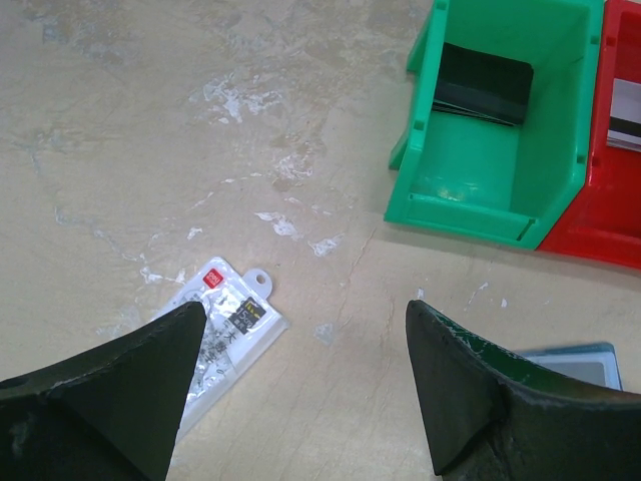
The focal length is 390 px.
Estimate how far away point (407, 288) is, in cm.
32.1
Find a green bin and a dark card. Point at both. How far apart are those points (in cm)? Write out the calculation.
Green bin: pixel (481, 180), depth ≈ 33.4 cm
Dark card: pixel (481, 85), depth ≈ 33.1 cm
Difference across the image ≈ 8.1 cm
Depth difference = 33.4 − 33.1 = 0.3 cm
Straight-line distance = √(difference across the image² + depth difference²) = √(8.1² + 0.3²) = 8.1 cm
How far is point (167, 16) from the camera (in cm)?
34.0
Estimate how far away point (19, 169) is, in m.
0.317
